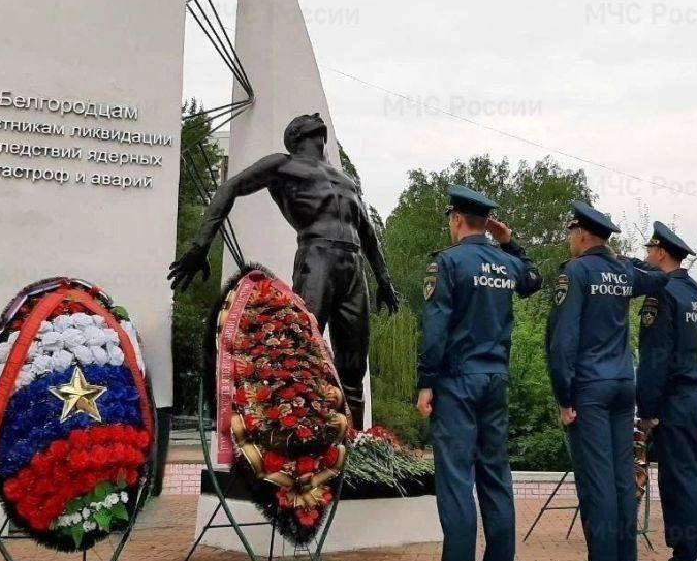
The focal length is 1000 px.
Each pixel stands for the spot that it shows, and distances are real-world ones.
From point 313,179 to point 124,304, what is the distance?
2.43m

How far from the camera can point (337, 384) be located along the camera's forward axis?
6.05m

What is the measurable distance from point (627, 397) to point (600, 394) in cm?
21

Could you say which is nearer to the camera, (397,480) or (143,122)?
(397,480)

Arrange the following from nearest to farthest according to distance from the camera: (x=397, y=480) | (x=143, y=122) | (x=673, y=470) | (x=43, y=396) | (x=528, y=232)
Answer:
(x=43, y=396) < (x=673, y=470) < (x=397, y=480) < (x=143, y=122) < (x=528, y=232)

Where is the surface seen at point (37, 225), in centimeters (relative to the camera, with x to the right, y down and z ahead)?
(-267, -47, 848)

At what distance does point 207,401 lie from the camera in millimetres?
6287

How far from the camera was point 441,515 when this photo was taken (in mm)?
4980

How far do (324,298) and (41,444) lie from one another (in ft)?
9.13

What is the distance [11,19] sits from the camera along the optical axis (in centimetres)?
850

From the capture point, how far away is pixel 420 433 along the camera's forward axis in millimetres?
21570

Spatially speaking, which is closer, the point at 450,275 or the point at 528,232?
the point at 450,275

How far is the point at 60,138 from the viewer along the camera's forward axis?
28.1 feet

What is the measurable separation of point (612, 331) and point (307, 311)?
1.83 meters

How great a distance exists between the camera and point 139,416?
5.04 metres

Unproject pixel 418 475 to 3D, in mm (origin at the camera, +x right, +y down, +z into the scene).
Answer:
(526, 1467, 7602)

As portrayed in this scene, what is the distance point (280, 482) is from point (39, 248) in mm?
3903

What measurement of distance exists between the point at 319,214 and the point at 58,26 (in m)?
3.26

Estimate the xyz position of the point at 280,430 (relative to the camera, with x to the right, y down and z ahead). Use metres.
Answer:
(-0.39, 0.85, 5.67)

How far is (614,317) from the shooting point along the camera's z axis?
5697 millimetres

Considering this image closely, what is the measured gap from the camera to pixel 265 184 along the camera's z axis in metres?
7.21

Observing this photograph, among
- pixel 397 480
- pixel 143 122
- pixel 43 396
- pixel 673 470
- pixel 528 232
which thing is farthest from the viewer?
pixel 528 232

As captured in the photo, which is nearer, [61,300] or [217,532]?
[61,300]
